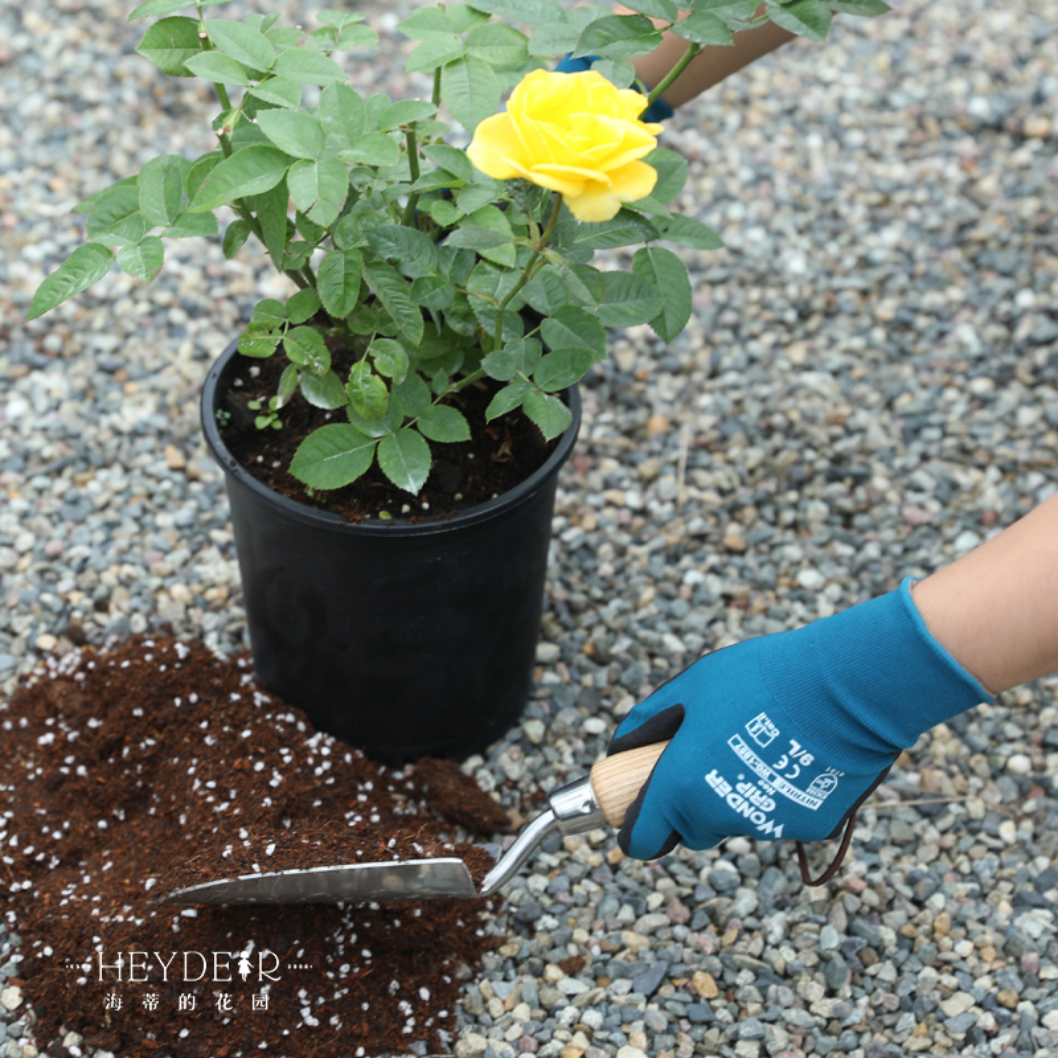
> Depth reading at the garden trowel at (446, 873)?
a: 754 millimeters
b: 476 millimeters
a
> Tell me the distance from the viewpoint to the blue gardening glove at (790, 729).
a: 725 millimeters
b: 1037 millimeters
a
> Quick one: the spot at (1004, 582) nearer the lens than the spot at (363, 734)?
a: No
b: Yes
b
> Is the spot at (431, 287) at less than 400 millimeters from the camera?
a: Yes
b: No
b
